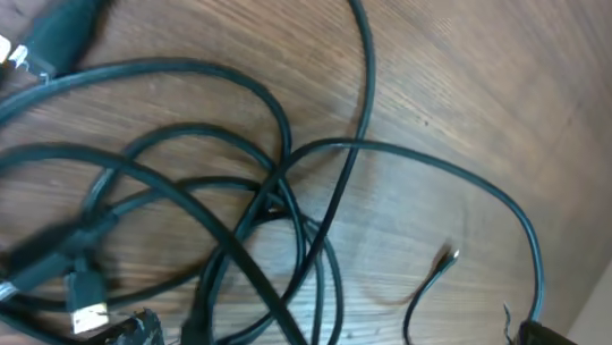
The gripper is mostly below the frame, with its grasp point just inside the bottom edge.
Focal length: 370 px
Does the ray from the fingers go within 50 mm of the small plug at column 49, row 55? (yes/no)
no
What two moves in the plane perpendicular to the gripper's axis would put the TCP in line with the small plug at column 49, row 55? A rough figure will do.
Move the gripper 104 mm left and 63 mm up.
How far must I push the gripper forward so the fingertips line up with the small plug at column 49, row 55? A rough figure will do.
Around 69 mm forward.
